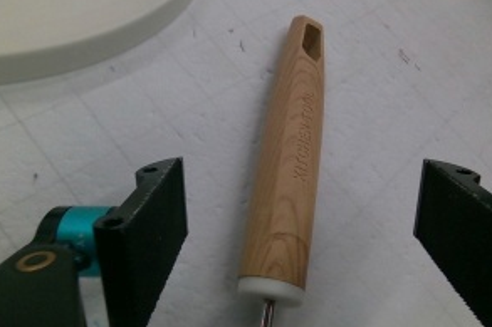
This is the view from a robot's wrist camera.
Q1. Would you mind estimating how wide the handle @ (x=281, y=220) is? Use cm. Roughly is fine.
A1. 2 centimeters

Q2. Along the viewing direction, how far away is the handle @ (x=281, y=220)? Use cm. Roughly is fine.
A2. 11 centimeters

